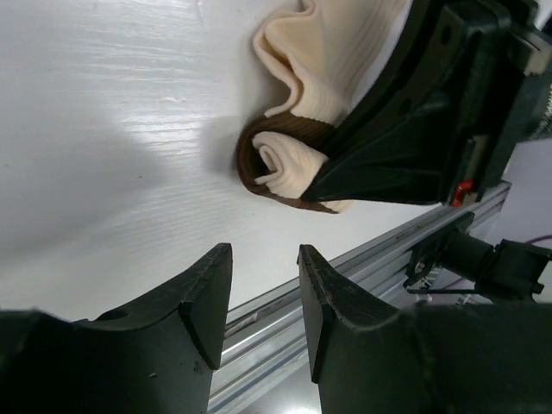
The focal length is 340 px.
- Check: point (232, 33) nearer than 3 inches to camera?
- nope
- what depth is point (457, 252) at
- I'd say 19.4 inches.
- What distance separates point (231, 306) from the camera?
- It's 9.7 inches away.
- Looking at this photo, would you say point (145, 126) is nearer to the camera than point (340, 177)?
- yep
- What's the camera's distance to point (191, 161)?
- The camera is 6.9 inches from point (191, 161).
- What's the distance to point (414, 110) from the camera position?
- That's 6.1 inches.
